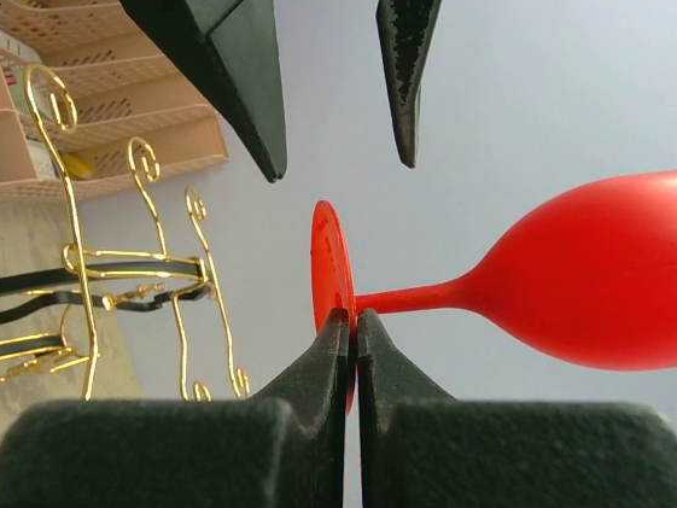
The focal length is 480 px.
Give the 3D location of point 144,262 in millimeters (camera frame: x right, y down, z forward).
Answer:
(-140, 6, 347)

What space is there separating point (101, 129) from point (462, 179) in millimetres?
602

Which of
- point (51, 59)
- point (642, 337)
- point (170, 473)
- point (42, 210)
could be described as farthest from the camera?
point (51, 59)

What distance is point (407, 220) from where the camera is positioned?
0.86m

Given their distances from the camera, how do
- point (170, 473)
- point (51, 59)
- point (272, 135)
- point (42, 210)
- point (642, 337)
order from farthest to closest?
1. point (51, 59)
2. point (42, 210)
3. point (272, 135)
4. point (642, 337)
5. point (170, 473)

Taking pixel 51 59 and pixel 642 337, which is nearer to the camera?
pixel 642 337

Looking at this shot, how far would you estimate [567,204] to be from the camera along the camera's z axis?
0.17 metres

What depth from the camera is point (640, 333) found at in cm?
15.9

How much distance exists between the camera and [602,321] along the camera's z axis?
0.16 metres

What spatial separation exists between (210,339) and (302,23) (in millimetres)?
584

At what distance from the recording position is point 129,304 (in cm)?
44.3

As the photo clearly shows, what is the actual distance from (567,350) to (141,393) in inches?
33.65

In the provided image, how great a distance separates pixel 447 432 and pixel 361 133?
85.0 cm

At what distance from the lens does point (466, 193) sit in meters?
0.86

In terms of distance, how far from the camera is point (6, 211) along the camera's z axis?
2.115ft

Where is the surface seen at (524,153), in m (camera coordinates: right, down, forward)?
(0.340, -0.183, 0.855)

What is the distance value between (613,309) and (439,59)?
2.519 feet

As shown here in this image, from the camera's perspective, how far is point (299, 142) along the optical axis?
2.785 feet

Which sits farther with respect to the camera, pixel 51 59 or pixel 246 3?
pixel 51 59

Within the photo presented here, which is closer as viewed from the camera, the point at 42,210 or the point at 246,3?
the point at 246,3

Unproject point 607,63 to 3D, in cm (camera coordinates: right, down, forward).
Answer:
(48.5, -34.4, 83.6)

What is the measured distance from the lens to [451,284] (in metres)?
0.18
